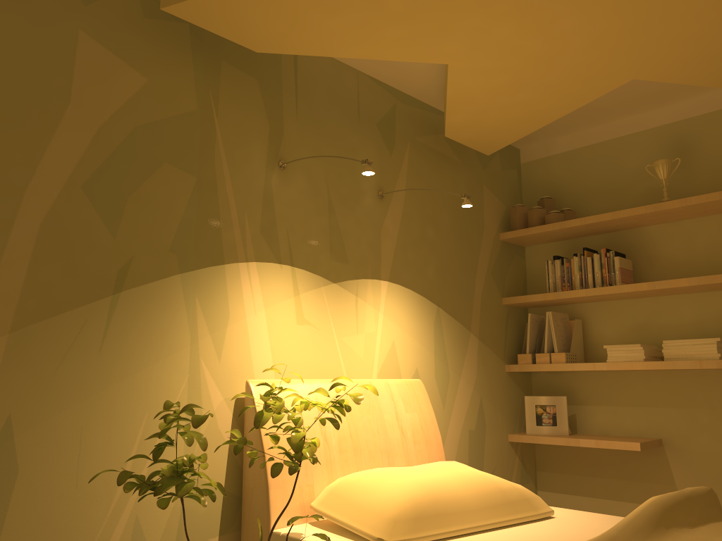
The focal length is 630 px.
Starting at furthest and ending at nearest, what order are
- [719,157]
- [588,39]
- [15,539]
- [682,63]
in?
[719,157] → [682,63] → [588,39] → [15,539]

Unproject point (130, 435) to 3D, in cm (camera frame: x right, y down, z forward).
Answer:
(-76, 54, 205)

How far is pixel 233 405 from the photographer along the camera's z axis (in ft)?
7.68

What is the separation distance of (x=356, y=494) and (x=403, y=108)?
2021 millimetres

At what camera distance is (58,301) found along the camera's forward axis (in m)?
1.94

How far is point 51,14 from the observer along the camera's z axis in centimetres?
203

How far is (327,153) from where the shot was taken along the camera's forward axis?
9.40 ft

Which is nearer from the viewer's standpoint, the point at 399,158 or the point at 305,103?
the point at 305,103

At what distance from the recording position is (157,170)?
2238mm

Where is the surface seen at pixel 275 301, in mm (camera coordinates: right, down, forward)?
(-348, 125, 2541)

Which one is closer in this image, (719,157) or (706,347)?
(706,347)

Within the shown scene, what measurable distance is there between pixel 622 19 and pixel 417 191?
1340 millimetres

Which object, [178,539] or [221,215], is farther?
[221,215]

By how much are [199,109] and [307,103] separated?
58 centimetres

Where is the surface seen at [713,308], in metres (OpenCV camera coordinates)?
(1.82, 0.20, 3.23)

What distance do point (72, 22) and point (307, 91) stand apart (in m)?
1.03

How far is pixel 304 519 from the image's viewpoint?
7.39 feet

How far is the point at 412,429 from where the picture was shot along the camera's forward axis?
9.21 feet

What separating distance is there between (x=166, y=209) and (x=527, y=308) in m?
2.51

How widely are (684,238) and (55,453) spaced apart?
3137 millimetres

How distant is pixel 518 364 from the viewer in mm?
3671

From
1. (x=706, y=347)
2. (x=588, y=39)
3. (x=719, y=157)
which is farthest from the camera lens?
(x=719, y=157)

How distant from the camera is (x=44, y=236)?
1.93 metres
